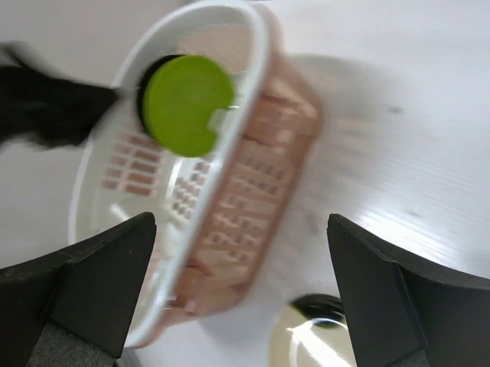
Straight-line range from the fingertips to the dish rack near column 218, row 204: 14 cm.
